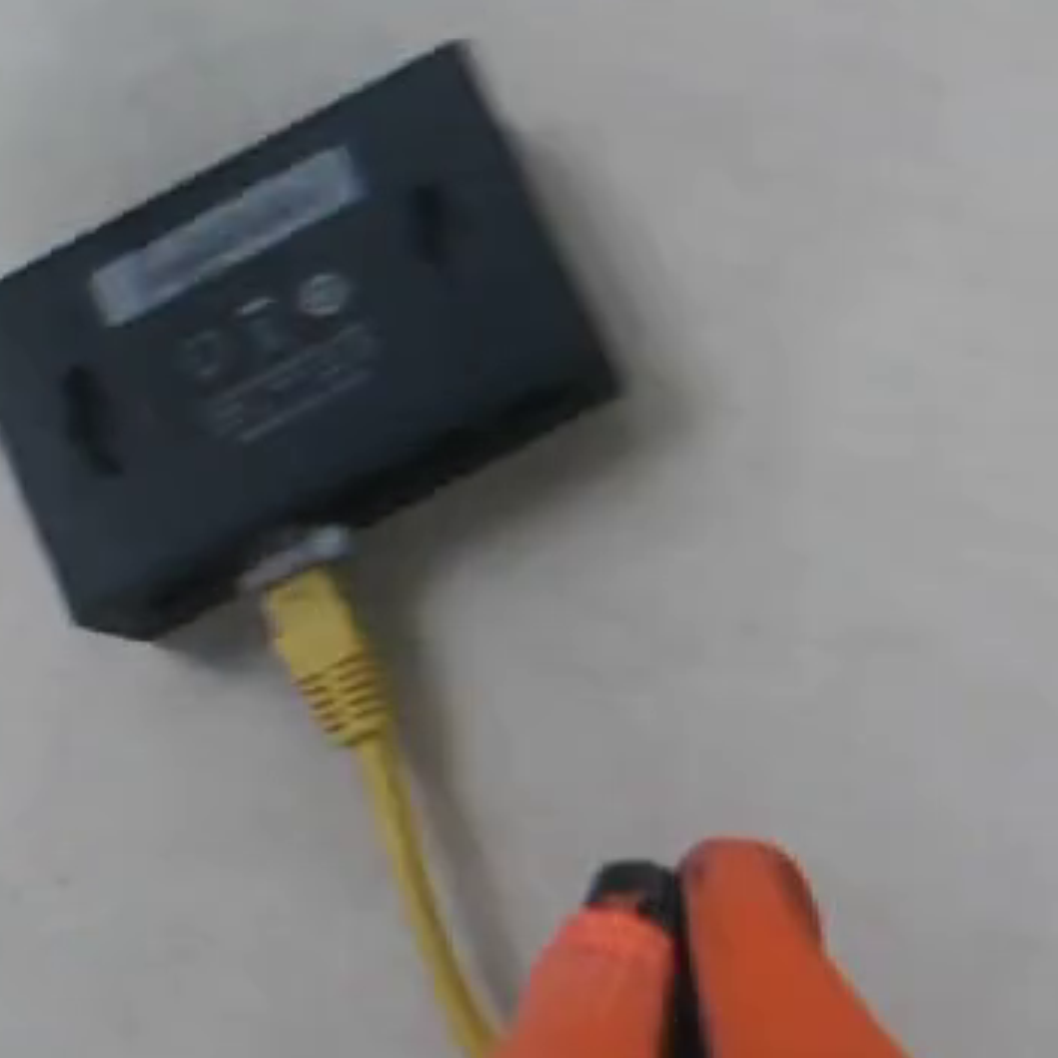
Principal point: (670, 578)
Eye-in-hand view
Prompt: What translation vector, in cm, points from the camera to the label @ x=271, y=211? Axes: x right, y down, z forward.
Response: (-5.7, -5.2, 21.0)

